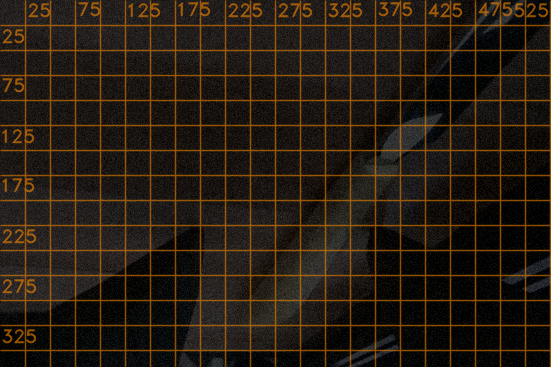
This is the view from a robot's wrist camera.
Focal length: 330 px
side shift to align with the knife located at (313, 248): right by 0.8 cm
